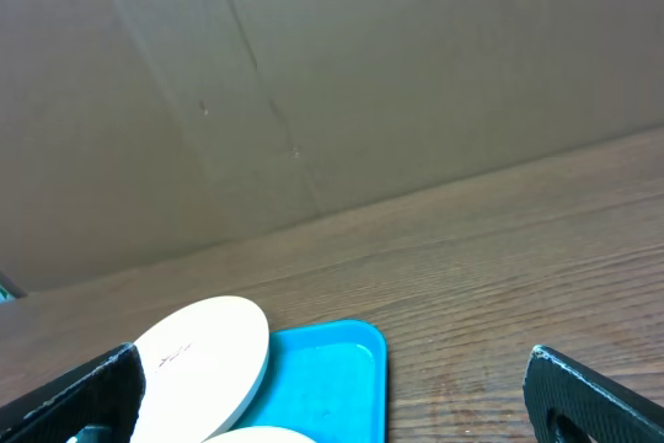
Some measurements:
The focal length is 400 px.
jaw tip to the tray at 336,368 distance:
27 centimeters
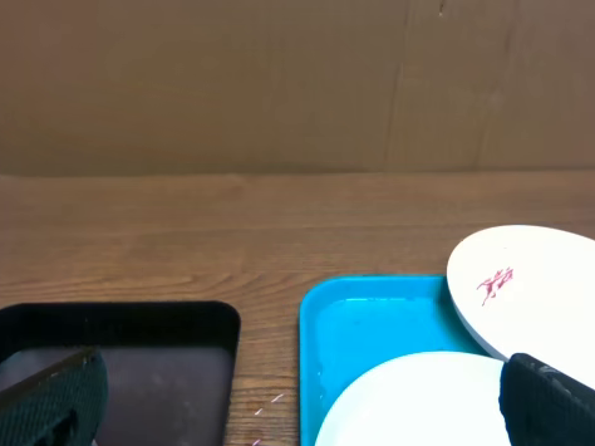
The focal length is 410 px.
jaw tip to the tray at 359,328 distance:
25 centimeters
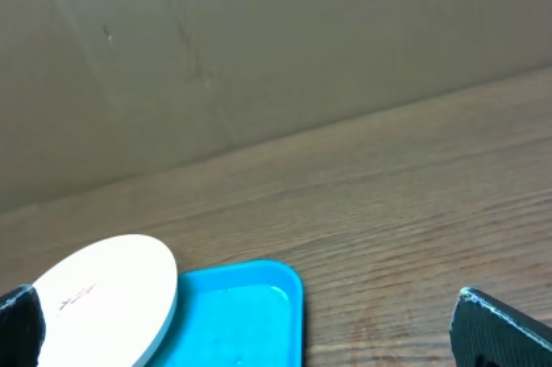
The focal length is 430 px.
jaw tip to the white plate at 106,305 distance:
35 centimeters
